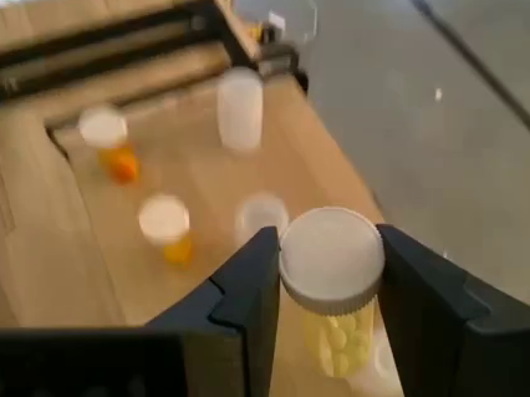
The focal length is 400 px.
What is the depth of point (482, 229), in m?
1.437
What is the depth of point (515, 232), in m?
1.445
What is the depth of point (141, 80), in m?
0.526
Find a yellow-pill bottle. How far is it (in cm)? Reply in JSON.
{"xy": [331, 243], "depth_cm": 9.6}
